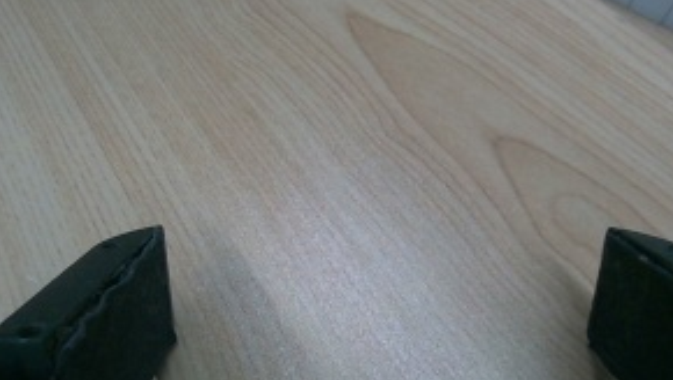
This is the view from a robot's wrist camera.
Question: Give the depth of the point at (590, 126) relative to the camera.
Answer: about 12.5 centimetres

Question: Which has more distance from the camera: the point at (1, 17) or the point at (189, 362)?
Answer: the point at (1, 17)

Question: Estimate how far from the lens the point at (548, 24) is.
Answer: about 14.5 centimetres

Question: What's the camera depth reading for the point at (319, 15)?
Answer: about 14.7 centimetres

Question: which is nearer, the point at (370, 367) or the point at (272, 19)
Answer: the point at (370, 367)

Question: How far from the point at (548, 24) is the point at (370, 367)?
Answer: about 10.9 centimetres

